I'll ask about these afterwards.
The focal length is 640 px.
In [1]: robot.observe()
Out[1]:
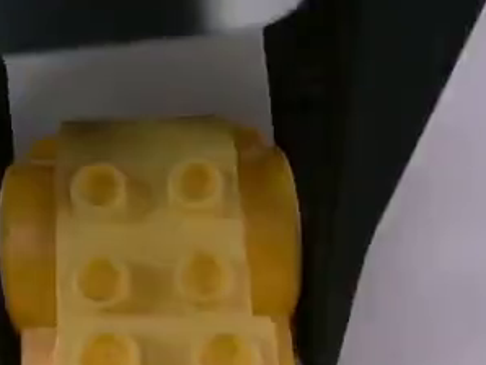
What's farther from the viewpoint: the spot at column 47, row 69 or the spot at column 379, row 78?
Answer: the spot at column 47, row 69
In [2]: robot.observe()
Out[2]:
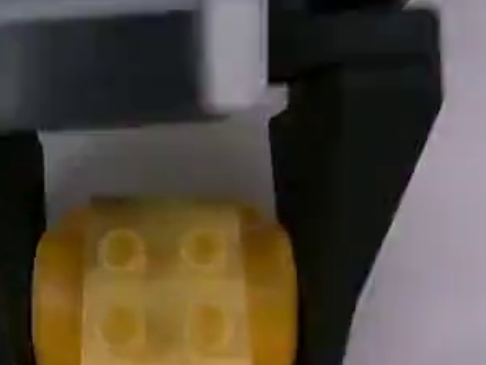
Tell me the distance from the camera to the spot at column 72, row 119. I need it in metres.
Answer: 0.072 m
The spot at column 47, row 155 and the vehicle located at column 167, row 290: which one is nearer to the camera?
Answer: the vehicle located at column 167, row 290
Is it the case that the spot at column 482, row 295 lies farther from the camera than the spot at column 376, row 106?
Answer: yes
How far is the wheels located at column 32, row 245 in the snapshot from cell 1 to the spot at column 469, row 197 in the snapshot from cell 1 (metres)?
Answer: 0.106 m
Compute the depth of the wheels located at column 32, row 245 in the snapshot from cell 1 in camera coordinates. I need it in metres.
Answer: 0.108 m
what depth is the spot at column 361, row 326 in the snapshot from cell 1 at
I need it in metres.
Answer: 0.145 m
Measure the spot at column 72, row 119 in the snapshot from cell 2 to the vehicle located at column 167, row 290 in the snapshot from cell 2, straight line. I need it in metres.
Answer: 0.061 m
